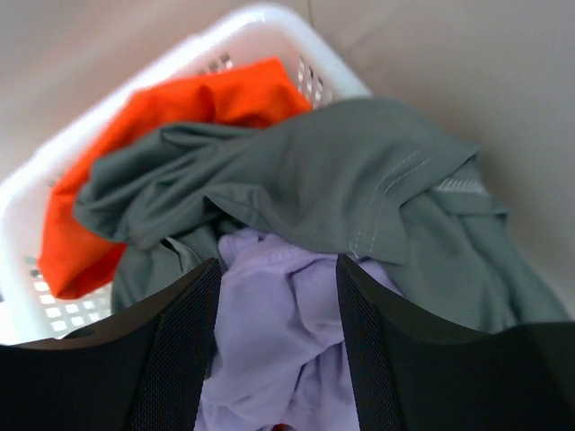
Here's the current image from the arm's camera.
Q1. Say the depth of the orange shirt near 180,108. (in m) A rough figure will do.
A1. 0.23 m

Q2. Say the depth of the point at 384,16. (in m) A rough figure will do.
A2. 0.22 m

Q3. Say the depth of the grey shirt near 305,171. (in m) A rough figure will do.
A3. 0.19 m

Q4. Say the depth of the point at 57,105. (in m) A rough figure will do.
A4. 0.24 m

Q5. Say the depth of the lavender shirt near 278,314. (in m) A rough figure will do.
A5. 0.17 m

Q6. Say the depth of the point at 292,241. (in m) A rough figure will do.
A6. 0.17 m

